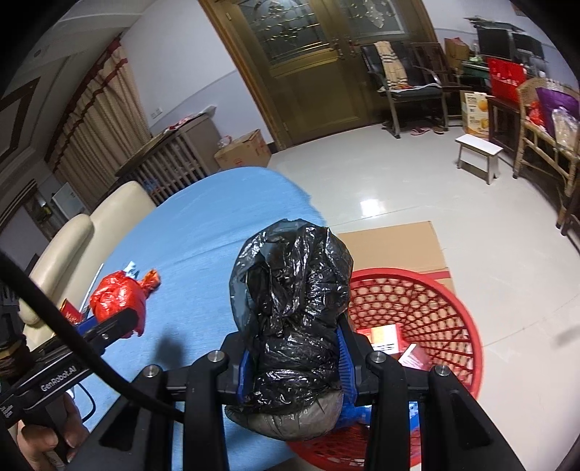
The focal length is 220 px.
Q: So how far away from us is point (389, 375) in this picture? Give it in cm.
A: Somewhere near 6.4 centimeters.
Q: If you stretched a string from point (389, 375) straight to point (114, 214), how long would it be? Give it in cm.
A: My estimate is 110.7 centimeters.
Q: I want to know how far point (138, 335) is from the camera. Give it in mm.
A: About 152 millimeters.
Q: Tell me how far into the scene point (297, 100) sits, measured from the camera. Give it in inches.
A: It's about 79.5 inches away.
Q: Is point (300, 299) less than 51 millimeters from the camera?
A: nope
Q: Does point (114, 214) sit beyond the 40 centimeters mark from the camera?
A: yep
